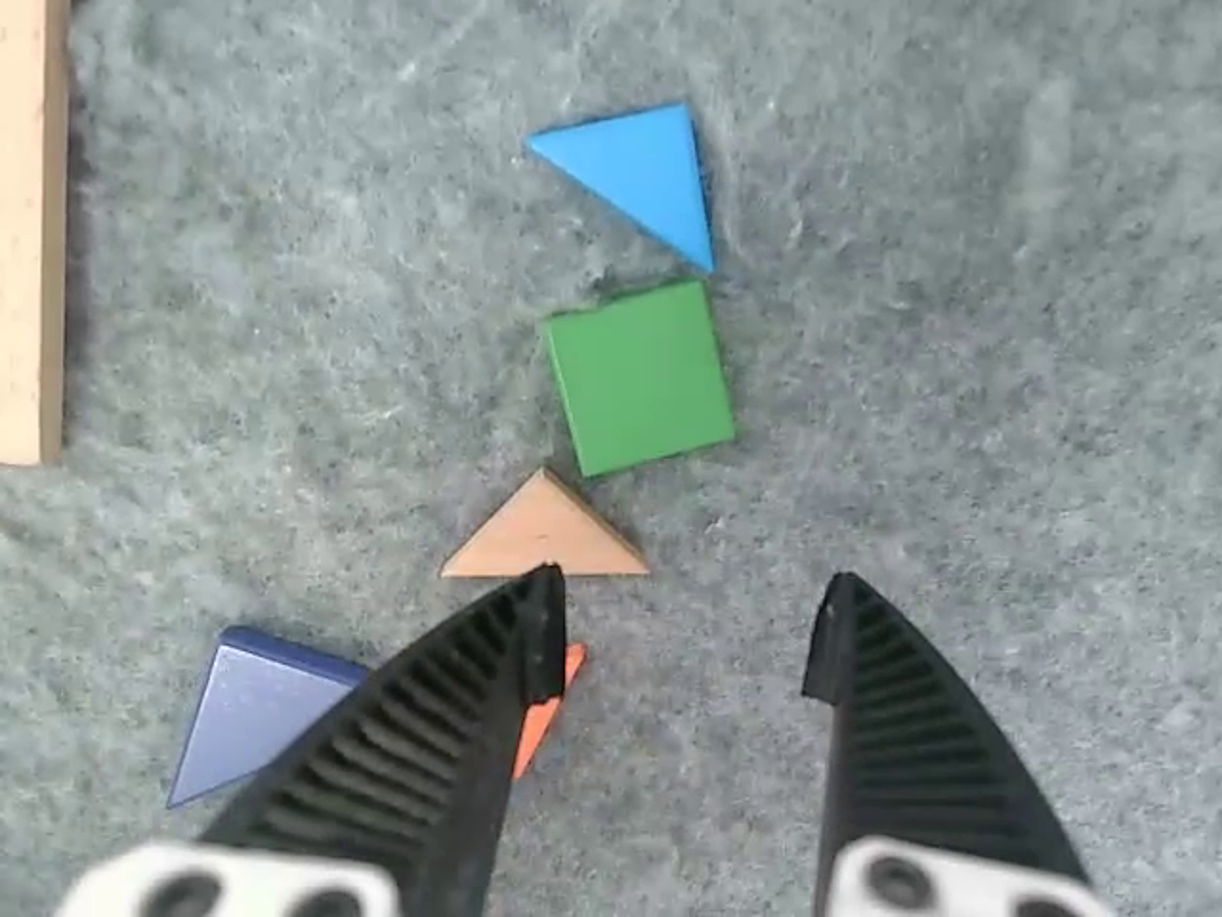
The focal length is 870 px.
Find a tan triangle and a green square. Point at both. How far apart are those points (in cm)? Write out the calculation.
Tan triangle: pixel (548, 535), depth ≈ 20.3 cm
Green square: pixel (638, 377), depth ≈ 19.2 cm
Offset in the image plane ≈ 4.2 cm
Depth offset = 20.3 - 19.2 = 1.1 cm
Distance = √(offset in the image plane² + depth offset²) = √(4.2² + 1.1²) = 4.3 cm
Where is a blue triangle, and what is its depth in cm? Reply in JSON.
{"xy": [638, 169], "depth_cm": 18.2}
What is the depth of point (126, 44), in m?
0.176
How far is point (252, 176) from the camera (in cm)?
18.4
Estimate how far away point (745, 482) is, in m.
0.208
